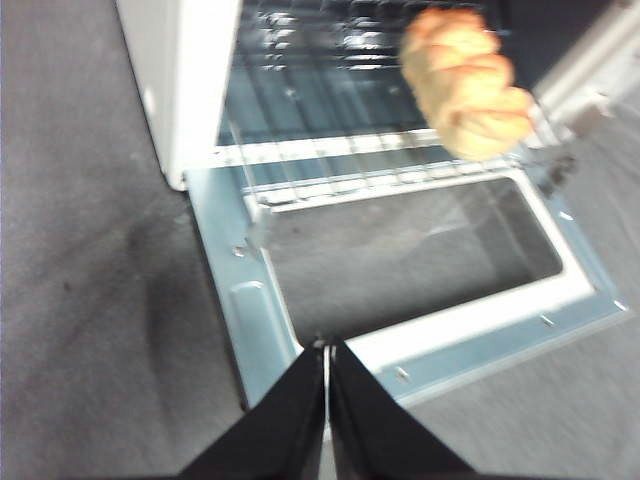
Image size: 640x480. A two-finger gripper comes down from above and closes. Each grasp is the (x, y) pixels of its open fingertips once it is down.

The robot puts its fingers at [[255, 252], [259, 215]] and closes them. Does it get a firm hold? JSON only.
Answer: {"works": false, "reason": "blocked"}

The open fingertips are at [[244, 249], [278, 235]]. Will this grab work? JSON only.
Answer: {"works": true}

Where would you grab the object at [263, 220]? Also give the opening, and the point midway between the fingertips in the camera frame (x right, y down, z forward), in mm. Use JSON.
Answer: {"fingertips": [[235, 246], [278, 225]], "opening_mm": 30, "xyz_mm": [-40, -3, 258]}

